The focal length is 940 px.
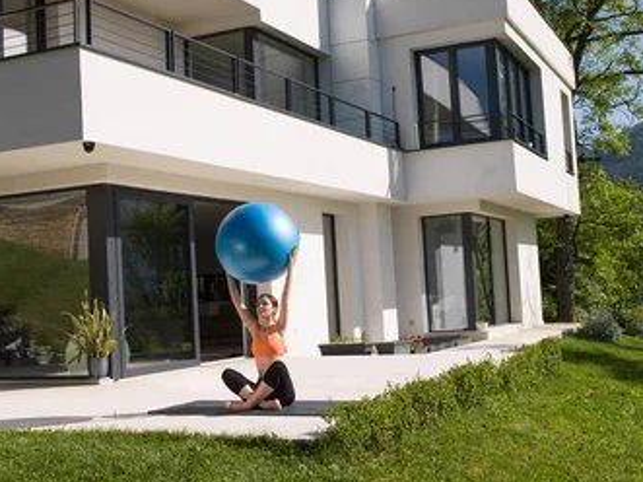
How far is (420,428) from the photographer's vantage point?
27.9 feet

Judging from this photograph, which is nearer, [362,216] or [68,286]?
[68,286]

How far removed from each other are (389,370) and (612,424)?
11.0 ft

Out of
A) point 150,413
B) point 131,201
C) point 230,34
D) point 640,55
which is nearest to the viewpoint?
point 150,413

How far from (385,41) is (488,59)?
228cm

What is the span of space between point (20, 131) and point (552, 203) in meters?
14.8

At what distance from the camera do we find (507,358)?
11.9m

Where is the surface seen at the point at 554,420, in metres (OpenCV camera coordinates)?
(2.45, 1.88, 9.78)

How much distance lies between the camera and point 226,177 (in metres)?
15.1

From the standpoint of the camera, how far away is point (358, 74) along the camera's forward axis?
1988 centimetres

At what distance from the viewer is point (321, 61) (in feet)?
66.6

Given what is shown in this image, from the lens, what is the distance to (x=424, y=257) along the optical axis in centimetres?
2058

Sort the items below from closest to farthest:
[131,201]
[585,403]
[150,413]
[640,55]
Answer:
1. [150,413]
2. [585,403]
3. [131,201]
4. [640,55]

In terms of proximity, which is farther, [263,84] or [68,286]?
[263,84]

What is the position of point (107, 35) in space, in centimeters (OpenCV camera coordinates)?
(-358, -344, 1594)

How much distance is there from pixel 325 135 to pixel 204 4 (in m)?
3.31

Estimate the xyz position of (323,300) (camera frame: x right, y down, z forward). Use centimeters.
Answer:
(4, 115, 1832)

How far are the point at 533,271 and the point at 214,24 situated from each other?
1196 centimetres

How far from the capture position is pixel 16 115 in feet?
37.3

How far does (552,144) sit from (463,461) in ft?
57.9

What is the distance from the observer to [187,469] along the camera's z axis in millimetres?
6879

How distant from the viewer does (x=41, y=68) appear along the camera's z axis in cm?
1124

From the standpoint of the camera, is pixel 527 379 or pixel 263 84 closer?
pixel 527 379
